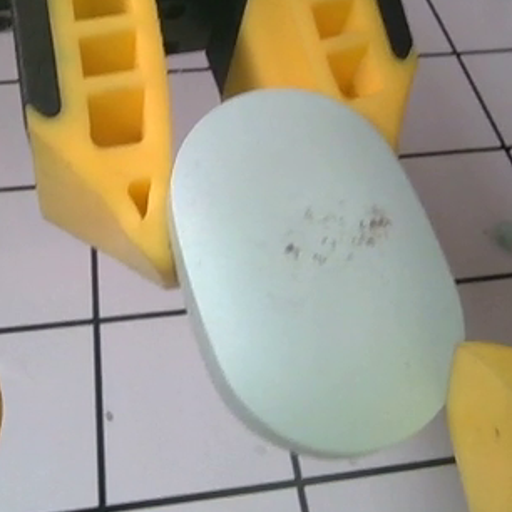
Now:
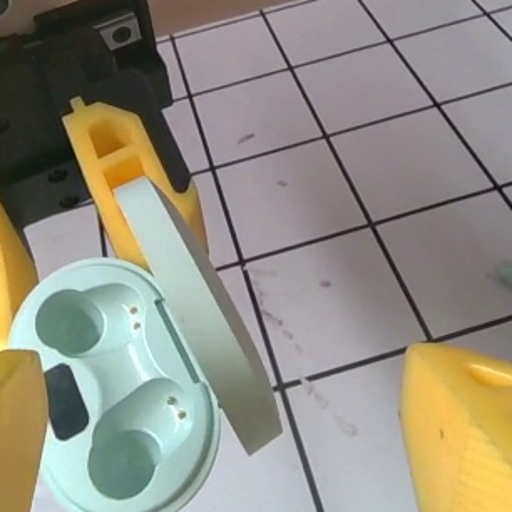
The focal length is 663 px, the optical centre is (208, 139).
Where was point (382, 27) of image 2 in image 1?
out of view
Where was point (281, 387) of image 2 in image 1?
hidden
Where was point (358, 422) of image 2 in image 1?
hidden
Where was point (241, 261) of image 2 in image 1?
hidden
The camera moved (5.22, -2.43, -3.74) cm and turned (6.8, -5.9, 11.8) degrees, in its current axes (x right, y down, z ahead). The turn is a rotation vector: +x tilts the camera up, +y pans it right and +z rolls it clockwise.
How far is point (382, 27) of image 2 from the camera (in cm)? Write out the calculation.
Same point in image 1: out of view, so can't triangulate
Depth ≈ 65.6 cm
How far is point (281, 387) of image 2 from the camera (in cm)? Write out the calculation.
Same point in image 1: hidden, so can't triangulate
Depth ≈ 41.5 cm
